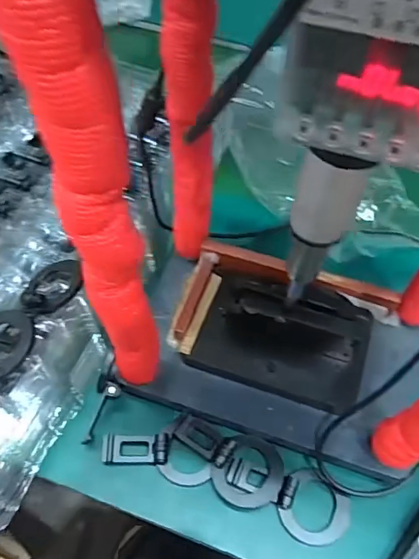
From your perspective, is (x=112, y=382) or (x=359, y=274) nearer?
(x=112, y=382)

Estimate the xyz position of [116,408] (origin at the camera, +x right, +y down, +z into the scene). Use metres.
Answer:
(-0.082, 0.115, 0.404)

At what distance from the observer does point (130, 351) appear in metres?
0.340

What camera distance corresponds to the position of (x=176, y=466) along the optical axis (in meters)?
0.376

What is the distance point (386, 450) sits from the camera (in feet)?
1.101

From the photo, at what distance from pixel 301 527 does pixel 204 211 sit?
0.888ft

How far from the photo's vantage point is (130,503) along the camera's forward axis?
14.88 inches

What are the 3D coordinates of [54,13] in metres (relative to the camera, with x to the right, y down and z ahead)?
(-0.045, -0.077, 0.147)

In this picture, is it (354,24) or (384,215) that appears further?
(384,215)

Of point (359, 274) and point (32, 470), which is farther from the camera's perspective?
point (359, 274)

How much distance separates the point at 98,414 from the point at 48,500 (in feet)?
2.753

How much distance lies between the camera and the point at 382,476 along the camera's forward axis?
0.357 meters

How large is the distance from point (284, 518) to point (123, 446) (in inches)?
5.61

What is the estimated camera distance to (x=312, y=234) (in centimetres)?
28.1

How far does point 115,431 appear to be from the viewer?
0.398m

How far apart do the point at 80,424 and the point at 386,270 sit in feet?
1.078

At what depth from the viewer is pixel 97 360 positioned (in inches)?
15.97

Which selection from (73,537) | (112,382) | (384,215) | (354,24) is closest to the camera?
(354,24)

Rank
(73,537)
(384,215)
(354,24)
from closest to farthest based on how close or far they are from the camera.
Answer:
(354,24)
(384,215)
(73,537)

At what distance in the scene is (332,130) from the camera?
0.583 feet

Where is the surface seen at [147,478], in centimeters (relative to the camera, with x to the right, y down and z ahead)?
(-5.4, 17.2, 39.0)

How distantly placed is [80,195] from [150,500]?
0.280 metres

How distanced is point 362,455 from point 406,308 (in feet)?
0.440
